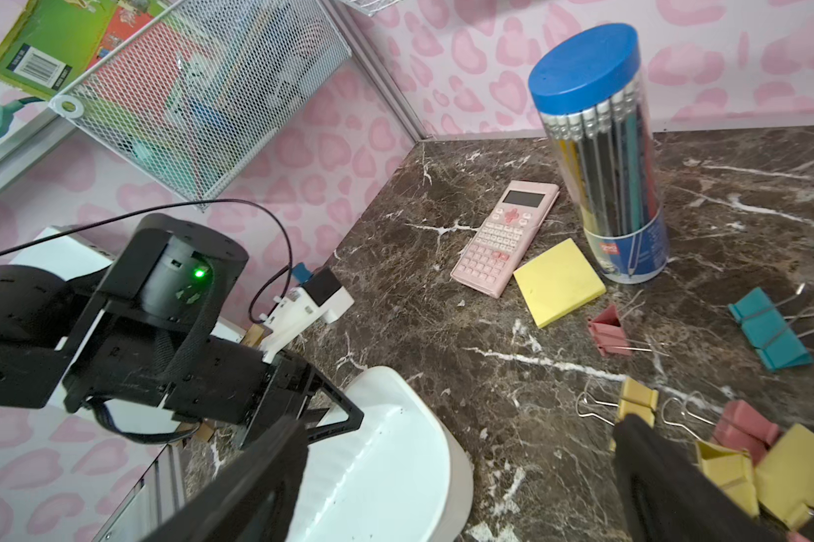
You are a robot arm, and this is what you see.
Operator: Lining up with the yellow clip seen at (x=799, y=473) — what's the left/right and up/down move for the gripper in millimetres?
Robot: Needs 203 mm right and 112 mm down to point at the yellow clip seen at (x=799, y=473).
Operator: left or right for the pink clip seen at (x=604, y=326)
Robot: For the pink clip seen at (x=604, y=326), it's right.
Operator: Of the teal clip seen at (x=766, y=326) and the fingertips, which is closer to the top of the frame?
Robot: The teal clip seen at (x=766, y=326) is closer to the top edge than the fingertips.
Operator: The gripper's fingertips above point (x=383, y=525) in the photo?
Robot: Yes.
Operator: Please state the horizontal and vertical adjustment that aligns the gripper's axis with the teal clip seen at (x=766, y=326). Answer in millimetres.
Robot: Aligning the claw with the teal clip seen at (x=766, y=326) in the tool frame takes 225 mm right and 68 mm down.
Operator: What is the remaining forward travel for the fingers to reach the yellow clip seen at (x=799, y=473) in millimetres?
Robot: That'd be 59 mm.
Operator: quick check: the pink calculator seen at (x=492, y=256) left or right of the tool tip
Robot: Right, that's it.
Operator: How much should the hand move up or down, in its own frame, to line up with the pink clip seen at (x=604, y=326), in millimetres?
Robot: For the arm to point straight at the pink clip seen at (x=604, y=326), its up/down shift in the gripper's frame is 86 mm down.
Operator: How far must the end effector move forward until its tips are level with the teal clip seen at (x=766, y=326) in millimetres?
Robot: 131 mm in the pointing direction.
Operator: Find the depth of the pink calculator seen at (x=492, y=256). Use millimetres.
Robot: I'd say 418 mm.
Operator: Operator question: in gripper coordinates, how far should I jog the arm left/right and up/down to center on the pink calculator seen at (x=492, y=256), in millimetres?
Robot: Aligning the claw with the pink calculator seen at (x=492, y=256) in the gripper's own frame takes 45 mm right and 109 mm down.
